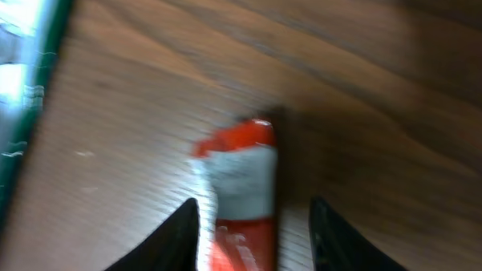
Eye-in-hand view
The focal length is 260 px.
In the image from the wrist camera, what shift lines the gripper up on the green packet?
[A] 4.0in to the right and 2.9in up
[B] 4.0in to the right and 2.9in down
[C] 4.0in to the left and 2.9in down
[D] 4.0in to the left and 2.9in up
Answer:
[D]
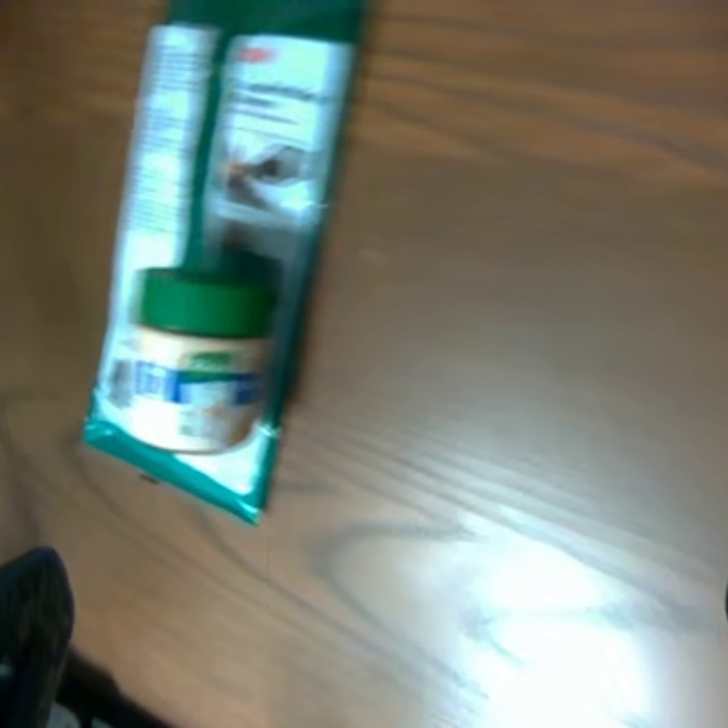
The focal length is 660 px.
In the image from the wrist camera, what shift lines the gripper up on the green packet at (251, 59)?
[A] 2.8in to the right and 2.9in up
[B] 2.8in to the left and 2.9in down
[C] 2.8in to the right and 2.9in down
[D] 2.8in to the left and 2.9in up
Answer:
[D]
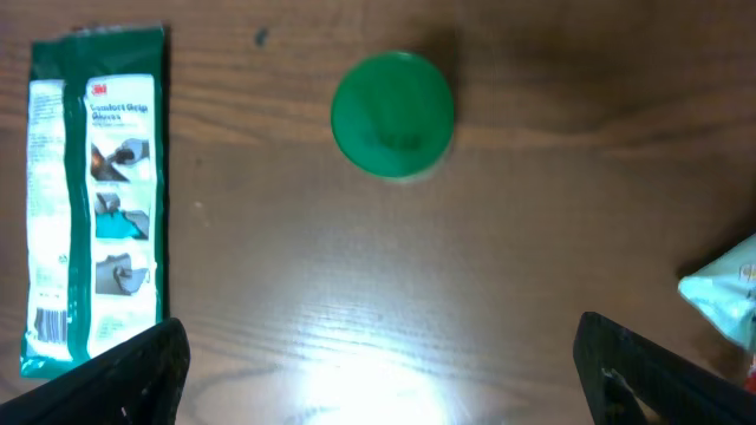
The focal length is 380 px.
In the image from the wrist camera, what shift lines the gripper up on the green lid?
[A] 0.3in to the right and 1.5in up
[B] 0.3in to the right and 1.5in down
Answer:
[A]
